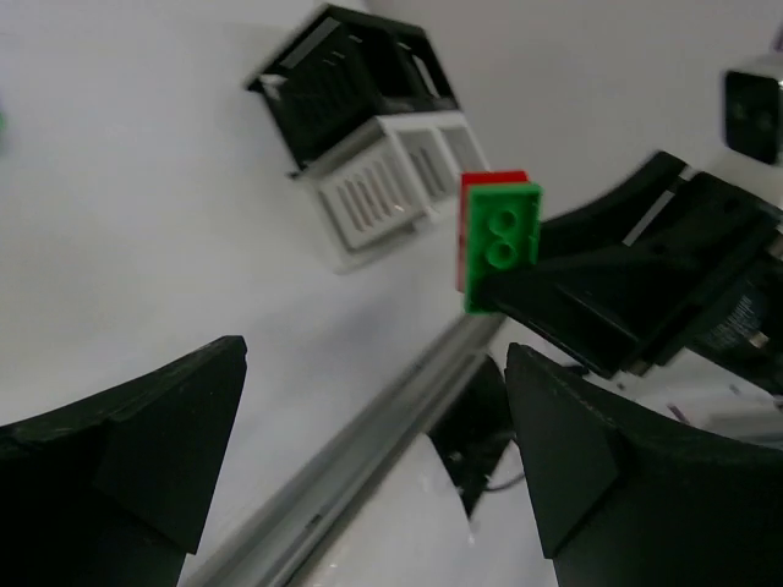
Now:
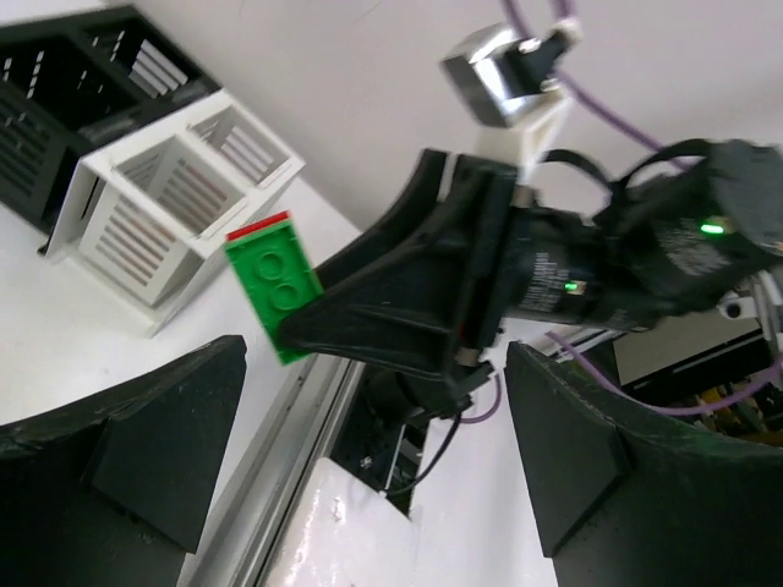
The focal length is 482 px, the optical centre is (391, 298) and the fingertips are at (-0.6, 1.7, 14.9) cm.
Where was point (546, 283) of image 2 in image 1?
[736, 326]
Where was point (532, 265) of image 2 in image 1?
[735, 307]
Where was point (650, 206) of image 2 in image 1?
out of view
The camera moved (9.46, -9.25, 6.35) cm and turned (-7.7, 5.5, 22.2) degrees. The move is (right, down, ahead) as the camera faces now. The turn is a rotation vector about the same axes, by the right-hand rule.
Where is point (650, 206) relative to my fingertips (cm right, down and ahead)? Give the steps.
In image 1: out of view, so can't triangulate
Depth by eye ~ 21.4 cm
Right of the camera = (x - centre x) * depth / focal length = (650 - 391) * 21.4 / 482 = 11.5 cm
Down from the camera = (y - centre y) * depth / focal length = (206 - 298) * 21.4 / 482 = -4.1 cm
From the fingertips = (right, down, depth) - fingertips = (11.5, -4.1, 21.4) - (-0.6, 1.7, 14.9) = (12.1, -5.8, 6.5) cm
Between the fingers? no
